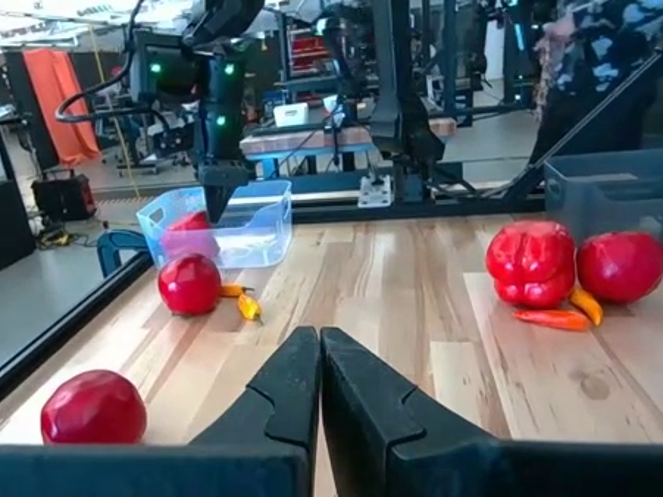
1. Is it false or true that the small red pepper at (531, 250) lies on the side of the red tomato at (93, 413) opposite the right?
false
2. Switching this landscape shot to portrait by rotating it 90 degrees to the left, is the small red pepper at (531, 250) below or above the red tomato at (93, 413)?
above
